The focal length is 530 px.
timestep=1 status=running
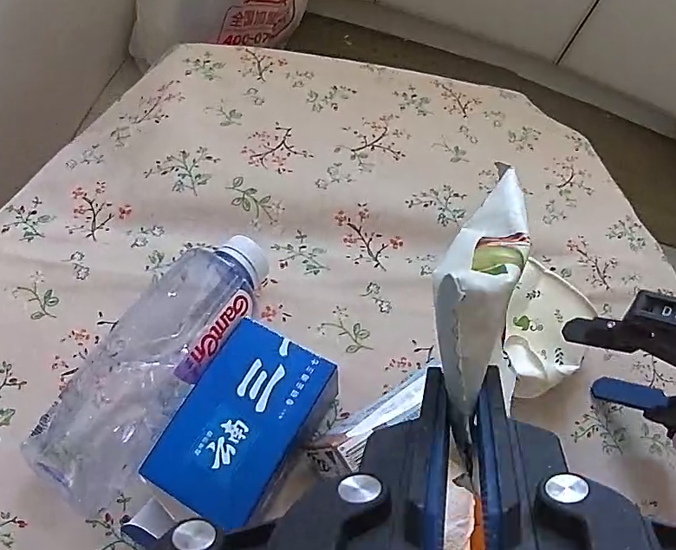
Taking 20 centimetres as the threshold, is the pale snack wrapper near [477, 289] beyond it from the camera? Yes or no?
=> no
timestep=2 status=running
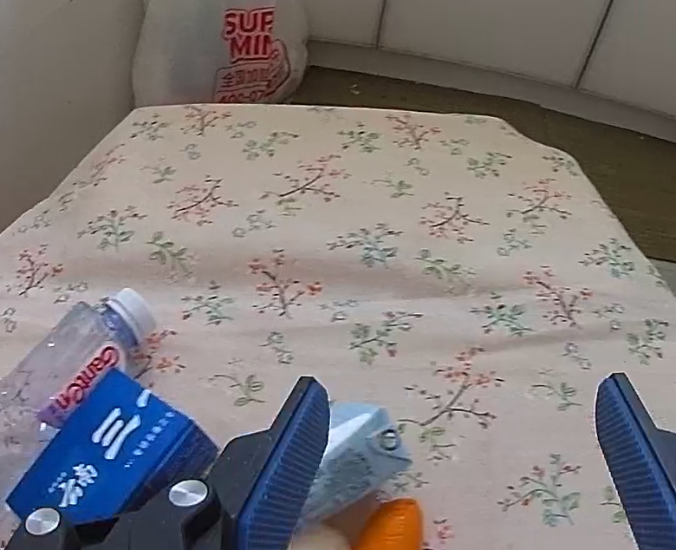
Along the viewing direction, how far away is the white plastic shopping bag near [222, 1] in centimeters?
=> The depth is 71.4 centimetres.
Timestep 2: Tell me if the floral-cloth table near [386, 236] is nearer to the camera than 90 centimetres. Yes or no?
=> yes
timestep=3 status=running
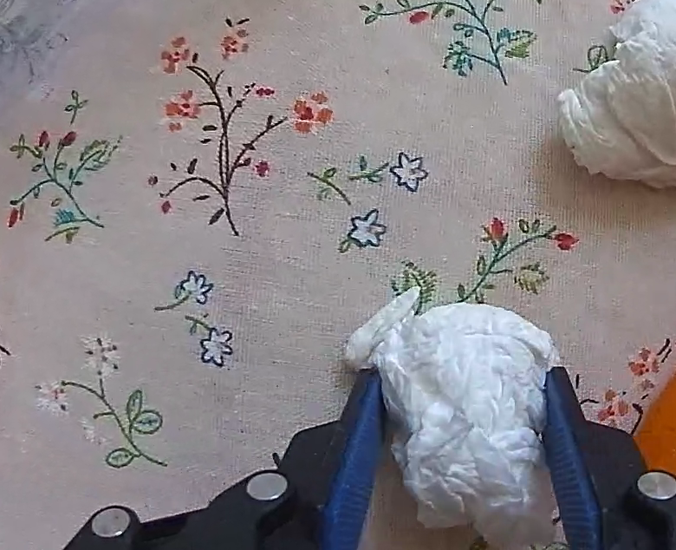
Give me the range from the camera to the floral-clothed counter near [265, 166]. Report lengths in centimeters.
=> Depth: 13.4 centimetres.
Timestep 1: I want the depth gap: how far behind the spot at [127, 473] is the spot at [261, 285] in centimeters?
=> It's 10.0 centimetres deeper.
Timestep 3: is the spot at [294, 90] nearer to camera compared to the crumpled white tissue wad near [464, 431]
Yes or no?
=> no
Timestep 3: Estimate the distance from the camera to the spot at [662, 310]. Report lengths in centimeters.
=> 12.7 centimetres, roughly.
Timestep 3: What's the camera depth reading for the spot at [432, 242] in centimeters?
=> About 13.1 centimetres from the camera.
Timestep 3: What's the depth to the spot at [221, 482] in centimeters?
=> The spot at [221, 482] sits about 12.6 centimetres away.
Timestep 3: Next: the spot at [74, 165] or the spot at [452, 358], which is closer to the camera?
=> The spot at [452, 358] is closer.
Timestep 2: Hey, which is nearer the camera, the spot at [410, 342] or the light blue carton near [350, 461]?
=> That's the light blue carton near [350, 461].
